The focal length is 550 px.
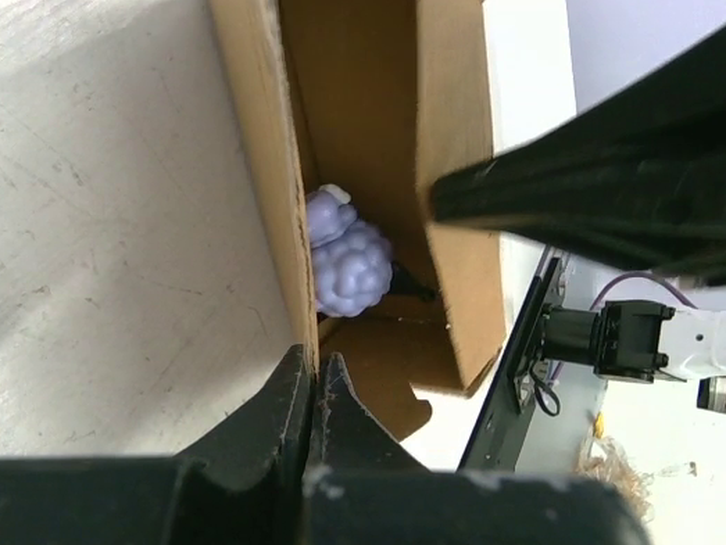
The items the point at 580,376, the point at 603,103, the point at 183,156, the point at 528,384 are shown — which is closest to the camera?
the point at 603,103

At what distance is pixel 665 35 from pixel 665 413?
2016mm

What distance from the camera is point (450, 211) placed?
0.195 metres

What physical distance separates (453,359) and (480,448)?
12.26 inches

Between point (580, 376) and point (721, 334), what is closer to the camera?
point (721, 334)

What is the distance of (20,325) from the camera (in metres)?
0.161

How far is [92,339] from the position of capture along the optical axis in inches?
7.17

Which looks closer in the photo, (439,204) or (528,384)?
(439,204)

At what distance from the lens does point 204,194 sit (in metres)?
0.220

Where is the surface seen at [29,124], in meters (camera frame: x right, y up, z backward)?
(-0.101, 0.045, -0.161)

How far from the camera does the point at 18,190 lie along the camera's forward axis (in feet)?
0.522

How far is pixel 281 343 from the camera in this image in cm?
26.6

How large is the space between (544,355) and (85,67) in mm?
569

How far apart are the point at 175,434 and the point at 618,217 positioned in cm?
17.8

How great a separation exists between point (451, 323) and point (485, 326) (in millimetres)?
28

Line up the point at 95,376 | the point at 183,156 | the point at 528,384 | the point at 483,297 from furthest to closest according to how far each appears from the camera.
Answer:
the point at 528,384
the point at 483,297
the point at 183,156
the point at 95,376

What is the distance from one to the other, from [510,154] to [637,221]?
44mm

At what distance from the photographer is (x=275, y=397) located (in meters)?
0.103

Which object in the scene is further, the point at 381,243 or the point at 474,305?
the point at 381,243

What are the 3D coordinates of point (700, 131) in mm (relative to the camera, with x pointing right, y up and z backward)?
(87, 37, -147)

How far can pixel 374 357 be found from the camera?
26.6cm

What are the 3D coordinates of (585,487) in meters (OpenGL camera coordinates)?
(0.013, -0.013, -0.032)

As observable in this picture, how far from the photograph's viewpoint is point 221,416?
236 millimetres
